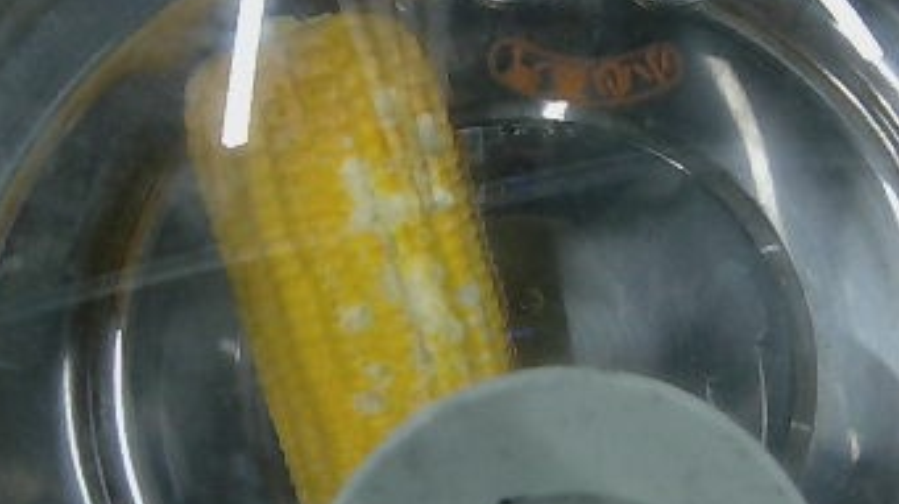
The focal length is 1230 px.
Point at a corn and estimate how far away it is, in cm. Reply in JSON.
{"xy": [336, 196], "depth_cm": 22.6}
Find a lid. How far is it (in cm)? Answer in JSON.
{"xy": [454, 64], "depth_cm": 22.6}
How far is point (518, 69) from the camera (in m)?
0.23
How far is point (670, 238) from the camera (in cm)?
26.9
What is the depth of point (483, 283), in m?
0.24
